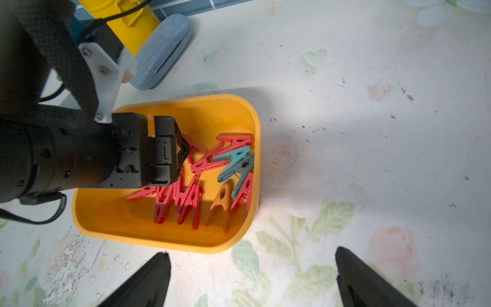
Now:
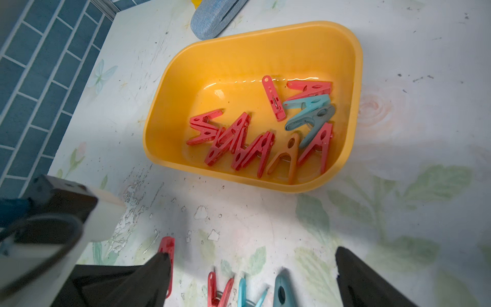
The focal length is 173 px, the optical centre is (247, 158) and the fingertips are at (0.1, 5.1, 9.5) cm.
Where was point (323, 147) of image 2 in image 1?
[248, 195]
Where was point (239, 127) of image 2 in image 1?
[176, 182]
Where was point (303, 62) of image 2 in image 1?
[226, 120]
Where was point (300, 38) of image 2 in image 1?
[217, 105]
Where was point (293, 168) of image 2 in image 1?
[226, 217]
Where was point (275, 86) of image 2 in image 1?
[208, 138]
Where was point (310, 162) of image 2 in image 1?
[242, 209]
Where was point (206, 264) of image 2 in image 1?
out of view
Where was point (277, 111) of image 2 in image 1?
[209, 164]
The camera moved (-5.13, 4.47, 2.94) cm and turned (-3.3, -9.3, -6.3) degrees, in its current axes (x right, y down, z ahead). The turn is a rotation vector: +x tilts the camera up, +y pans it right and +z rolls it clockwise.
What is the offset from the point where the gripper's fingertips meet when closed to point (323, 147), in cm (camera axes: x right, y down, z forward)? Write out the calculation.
Match in image 1: (248, 195)
Lens distortion: small
Corrected for the turn = (248, 195) rotated by (3.3, 9.3, 6.3) degrees = (273, 187)
Parallax in x = 273 - 323 = -50 px
Pixels from centre = 273 - 247 = 26 px
Depth = (focal length * move right - pixels from centre * move ahead) / parallax = (173 * (-5.13) - 26 * 2.94) / (-50) = (-887.49 - 76.44) / (-50) = -963.93 / (-50) = 19.3 cm
Right of the camera = (x - centre x) * depth / focal length = (323 - 247) * 19.3 / 173 = 8.5 cm
Down from the camera = (y - centre y) * depth / focal length = (147 - 158) * 19.3 / 173 = -1.2 cm
From the fingertips = (right, down, depth) - fingertips = (8.5, -1.2, 19.3) - (0.1, 5.1, 9.5) = (8.4, -6.3, 9.8) cm
If I closed now, would that point be between the fingertips? no
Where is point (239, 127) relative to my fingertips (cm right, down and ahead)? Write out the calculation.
Match in image 1: (176, 182)
Lens distortion: small, but non-square pixels can throw off triangulation
Depth by eye: about 24.2 cm
Right of the camera: about -1.1 cm
Down from the camera: about -4.0 cm
From the fingertips = (right, down, depth) - fingertips = (-1.1, -4.0, 24.2) - (0.1, 5.1, 9.5) = (-1.2, -9.1, 14.7) cm
If I closed now, would that point be between the fingertips? no
